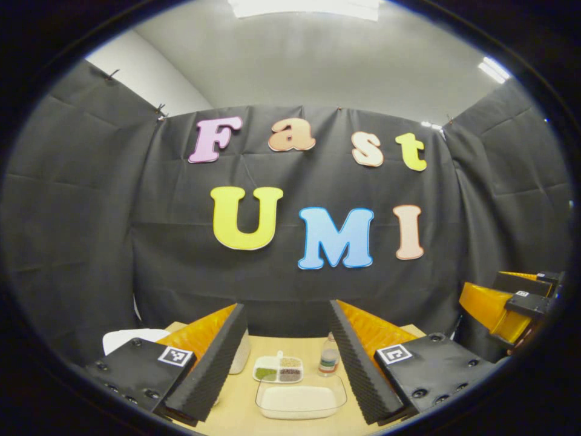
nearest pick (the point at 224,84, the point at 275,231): point at 275,231
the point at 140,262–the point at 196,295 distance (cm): 42.1
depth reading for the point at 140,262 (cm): 85.7
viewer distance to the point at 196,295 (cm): 87.7
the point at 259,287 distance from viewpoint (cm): 90.1
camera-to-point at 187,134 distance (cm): 100.5
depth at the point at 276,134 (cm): 101.2
